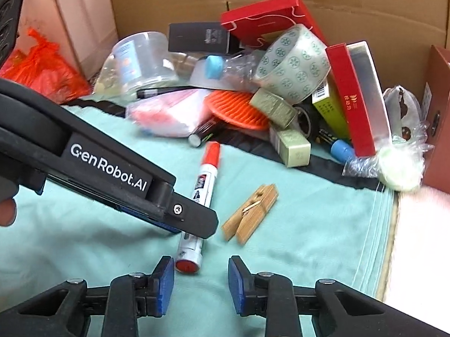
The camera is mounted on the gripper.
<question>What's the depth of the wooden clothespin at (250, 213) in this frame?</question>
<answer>The depth is 19.4 cm.</answer>
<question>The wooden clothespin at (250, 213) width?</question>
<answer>Approximately 1.8 cm.</answer>
